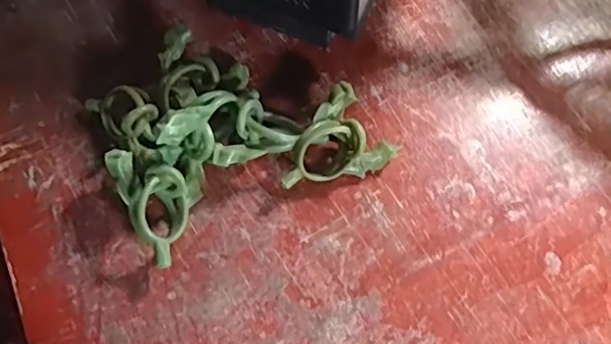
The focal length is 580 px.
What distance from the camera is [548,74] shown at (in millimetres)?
256

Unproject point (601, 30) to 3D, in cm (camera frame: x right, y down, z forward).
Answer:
(13.6, -6.5, 26.6)

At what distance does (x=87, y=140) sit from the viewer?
242 millimetres

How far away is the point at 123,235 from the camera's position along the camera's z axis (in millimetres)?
226

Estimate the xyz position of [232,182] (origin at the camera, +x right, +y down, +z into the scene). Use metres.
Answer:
(-0.030, 0.004, 0.235)

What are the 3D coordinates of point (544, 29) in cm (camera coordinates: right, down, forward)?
(10.9, -6.5, 26.4)

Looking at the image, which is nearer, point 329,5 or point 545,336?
point 545,336

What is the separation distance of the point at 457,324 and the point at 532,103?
0.338 ft

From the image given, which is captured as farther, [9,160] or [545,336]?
[9,160]

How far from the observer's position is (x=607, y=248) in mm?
226

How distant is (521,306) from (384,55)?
0.120 metres

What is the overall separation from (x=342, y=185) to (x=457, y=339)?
2.86 inches

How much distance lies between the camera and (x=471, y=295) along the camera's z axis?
0.219 m

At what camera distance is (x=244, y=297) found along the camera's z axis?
218 mm

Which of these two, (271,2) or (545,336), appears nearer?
(545,336)

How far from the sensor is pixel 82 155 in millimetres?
240

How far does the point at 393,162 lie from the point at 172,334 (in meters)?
0.109

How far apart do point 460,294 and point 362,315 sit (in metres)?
0.038

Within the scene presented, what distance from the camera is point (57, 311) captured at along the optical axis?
8.44 inches

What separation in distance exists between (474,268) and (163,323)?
120mm

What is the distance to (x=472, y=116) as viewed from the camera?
0.247 metres
